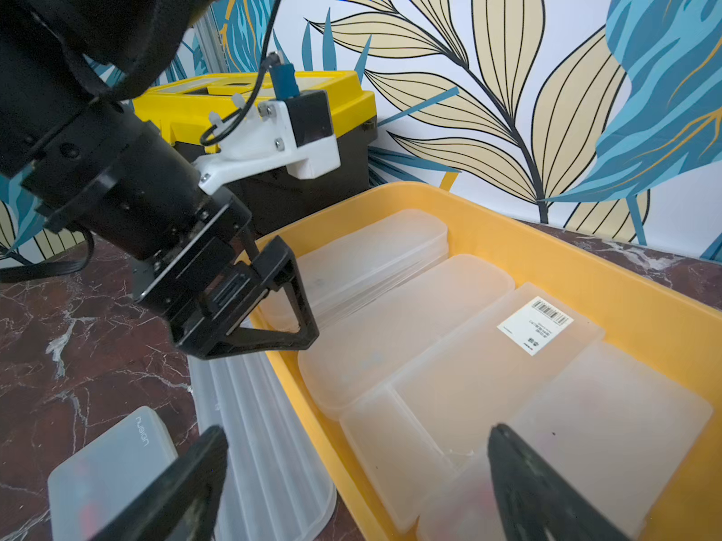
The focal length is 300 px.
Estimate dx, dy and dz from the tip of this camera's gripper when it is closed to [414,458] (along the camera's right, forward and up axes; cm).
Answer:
(3.5, 9.8, -6.1)

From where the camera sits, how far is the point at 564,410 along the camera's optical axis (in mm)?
206

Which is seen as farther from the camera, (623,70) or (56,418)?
(623,70)

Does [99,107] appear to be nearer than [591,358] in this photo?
Yes

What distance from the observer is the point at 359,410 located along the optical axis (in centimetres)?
21.9

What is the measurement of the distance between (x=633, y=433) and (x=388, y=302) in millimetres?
190

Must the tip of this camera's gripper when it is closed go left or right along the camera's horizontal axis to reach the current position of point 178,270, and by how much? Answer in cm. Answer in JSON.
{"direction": "left", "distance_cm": 8.4}

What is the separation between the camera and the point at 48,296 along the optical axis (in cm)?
39.6

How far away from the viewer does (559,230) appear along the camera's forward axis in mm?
401

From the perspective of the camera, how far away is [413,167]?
0.523 meters

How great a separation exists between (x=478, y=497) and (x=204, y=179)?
228 mm

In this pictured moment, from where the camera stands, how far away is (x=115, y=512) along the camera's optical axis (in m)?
0.195

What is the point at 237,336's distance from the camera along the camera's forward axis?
154 mm

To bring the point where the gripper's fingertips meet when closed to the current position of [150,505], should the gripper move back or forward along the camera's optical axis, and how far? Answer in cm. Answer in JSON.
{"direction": "back", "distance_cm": 3.1}

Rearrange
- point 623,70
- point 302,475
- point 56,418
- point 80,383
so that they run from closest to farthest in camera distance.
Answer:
point 302,475, point 56,418, point 80,383, point 623,70

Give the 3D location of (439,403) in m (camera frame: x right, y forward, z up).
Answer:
(0.055, 0.218, -0.088)

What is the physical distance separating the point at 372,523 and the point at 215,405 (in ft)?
0.533

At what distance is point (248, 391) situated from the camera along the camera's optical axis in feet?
0.831

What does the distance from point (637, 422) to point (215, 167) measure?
29.7cm

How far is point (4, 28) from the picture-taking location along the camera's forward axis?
0.340 feet

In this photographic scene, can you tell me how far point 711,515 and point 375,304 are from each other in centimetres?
23.0

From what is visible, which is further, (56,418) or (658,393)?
(56,418)

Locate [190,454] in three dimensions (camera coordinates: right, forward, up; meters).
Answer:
(-0.045, 0.079, -0.045)

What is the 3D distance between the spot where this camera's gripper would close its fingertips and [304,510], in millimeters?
134

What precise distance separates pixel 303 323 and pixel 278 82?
138 millimetres

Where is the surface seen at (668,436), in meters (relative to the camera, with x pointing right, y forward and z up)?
(0.187, 0.189, -0.094)

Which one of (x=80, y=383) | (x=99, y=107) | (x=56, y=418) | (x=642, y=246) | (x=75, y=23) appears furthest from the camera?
(x=642, y=246)
